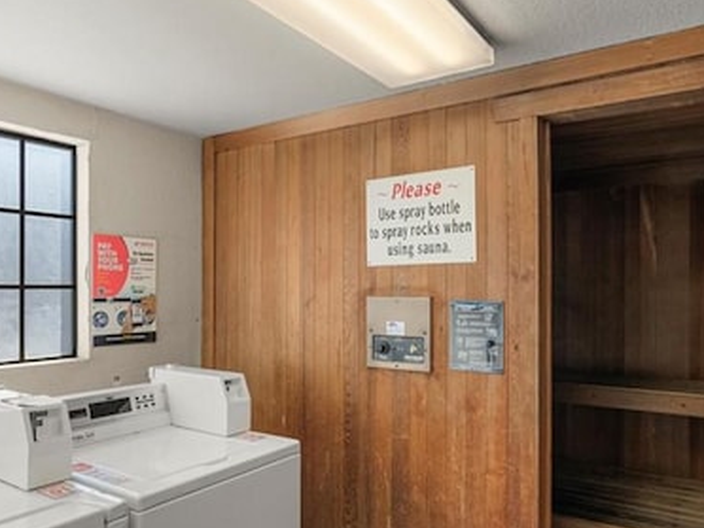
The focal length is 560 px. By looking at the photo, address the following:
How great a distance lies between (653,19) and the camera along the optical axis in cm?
170

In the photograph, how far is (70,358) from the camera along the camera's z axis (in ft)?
7.74

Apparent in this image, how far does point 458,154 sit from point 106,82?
4.45 ft

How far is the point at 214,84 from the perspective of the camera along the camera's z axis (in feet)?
7.16

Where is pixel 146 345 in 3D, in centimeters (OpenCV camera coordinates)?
(-97, 39, 261)

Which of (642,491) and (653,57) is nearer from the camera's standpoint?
(653,57)

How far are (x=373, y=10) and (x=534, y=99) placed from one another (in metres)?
0.79

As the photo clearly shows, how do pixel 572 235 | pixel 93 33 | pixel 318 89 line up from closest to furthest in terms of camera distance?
pixel 93 33 < pixel 318 89 < pixel 572 235

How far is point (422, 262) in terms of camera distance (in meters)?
2.21

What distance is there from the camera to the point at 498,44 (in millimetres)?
1854

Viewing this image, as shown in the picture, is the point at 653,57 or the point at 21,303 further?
the point at 21,303

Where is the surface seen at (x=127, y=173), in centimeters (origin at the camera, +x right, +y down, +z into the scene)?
(-102, -41, 258)

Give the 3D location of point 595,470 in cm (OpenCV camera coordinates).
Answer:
(131, 111, 294)

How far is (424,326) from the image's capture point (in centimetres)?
218

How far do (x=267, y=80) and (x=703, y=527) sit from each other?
241cm

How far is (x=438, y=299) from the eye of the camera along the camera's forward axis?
7.12 ft

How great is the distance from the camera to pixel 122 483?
146cm

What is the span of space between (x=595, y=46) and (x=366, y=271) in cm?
115

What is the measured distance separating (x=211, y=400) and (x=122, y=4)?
50.6 inches

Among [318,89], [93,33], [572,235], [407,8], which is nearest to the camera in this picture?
[407,8]

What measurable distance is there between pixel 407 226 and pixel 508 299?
50 cm

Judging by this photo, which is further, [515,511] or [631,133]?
[631,133]

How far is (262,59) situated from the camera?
6.43 feet
